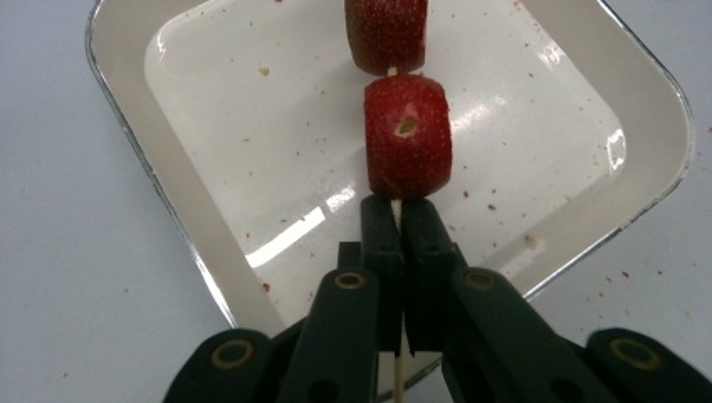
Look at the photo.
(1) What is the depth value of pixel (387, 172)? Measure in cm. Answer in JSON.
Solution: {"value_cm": 8.5}
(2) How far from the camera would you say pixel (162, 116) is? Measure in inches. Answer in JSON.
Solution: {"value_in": 4.7}
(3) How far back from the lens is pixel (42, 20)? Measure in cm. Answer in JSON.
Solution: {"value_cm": 13.1}
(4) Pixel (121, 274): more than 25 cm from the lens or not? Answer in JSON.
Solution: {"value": false}
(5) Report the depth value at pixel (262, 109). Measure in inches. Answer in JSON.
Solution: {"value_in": 4.8}
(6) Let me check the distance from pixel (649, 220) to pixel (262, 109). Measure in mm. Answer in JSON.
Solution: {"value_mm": 137}
